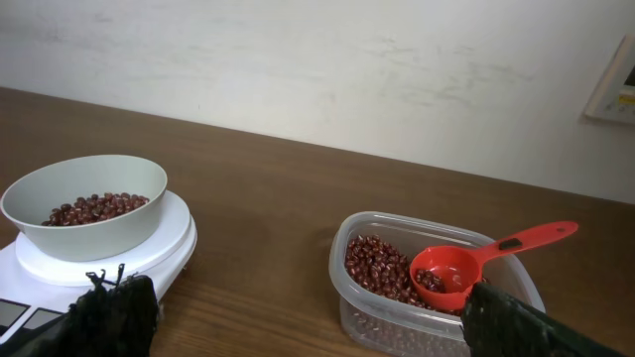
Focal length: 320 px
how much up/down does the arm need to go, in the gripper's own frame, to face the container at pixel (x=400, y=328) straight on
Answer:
In the gripper's frame, the container at pixel (x=400, y=328) sits relative to its pointing line, up or down, at 131 millimetres down.
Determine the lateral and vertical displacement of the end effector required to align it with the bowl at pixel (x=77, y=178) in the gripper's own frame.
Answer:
The in-plane displacement from the gripper axis to the bowl at pixel (x=77, y=178) amounts to 237 millimetres to the left and 61 millimetres down.
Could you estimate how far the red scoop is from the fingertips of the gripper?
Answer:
The gap between the jaw tips and the red scoop is about 246 millimetres.
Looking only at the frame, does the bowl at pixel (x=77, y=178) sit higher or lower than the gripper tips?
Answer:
The bowl at pixel (x=77, y=178) is higher in the frame.
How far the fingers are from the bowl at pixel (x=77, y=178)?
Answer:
Distance from the fingertips to the bowl at pixel (x=77, y=178): 326 millimetres.
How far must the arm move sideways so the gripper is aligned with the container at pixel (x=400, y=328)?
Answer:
For the fingers to line up with the container at pixel (x=400, y=328), the hand should shift 63 millimetres to the right.
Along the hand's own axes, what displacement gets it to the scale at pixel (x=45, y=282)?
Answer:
The hand-frame displacement from the fingertips to the scale at pixel (x=45, y=282) is 216 millimetres to the left, 110 millimetres down and 123 millimetres forward.
